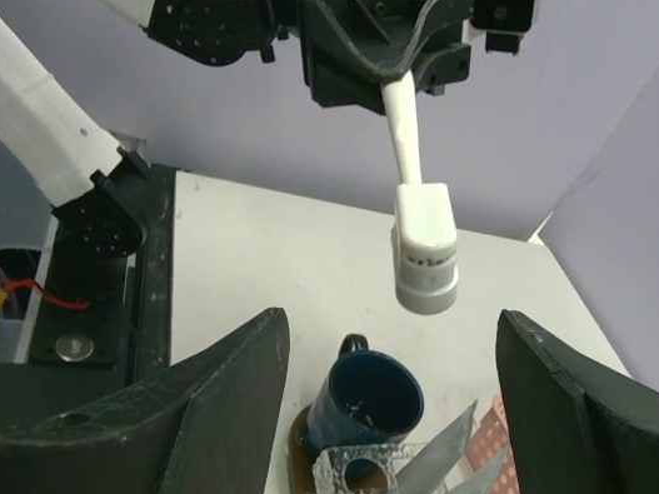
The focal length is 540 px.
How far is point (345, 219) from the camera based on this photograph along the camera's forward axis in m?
0.855

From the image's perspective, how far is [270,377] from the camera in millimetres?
127

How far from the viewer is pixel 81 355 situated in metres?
0.517

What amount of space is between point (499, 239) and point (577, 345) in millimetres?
255

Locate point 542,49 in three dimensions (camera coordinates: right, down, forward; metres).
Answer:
(0.327, -0.304, 0.801)

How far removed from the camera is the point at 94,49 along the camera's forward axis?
2.335 feet

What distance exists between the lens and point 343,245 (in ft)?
2.626

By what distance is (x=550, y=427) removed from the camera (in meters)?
0.090

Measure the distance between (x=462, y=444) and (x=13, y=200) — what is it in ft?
1.789

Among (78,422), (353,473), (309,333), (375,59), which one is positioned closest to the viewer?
(78,422)

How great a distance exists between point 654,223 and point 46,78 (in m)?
0.838

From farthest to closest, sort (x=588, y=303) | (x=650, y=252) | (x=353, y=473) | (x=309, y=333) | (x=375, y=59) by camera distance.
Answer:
(x=588, y=303), (x=650, y=252), (x=309, y=333), (x=353, y=473), (x=375, y=59)

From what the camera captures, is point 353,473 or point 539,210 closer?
point 353,473

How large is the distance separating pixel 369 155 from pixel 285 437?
493 millimetres

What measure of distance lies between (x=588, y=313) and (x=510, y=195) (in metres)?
0.259

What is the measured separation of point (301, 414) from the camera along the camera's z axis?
0.528 m

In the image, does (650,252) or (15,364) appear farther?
(650,252)

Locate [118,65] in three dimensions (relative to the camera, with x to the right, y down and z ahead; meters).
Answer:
(-0.264, -0.230, 0.730)

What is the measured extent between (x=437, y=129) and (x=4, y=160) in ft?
1.923

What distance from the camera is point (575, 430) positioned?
7.7cm

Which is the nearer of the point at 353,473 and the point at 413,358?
the point at 353,473

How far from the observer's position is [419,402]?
47.6 centimetres

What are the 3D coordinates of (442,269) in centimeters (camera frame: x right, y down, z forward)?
(2.5, 0.5, 11.8)
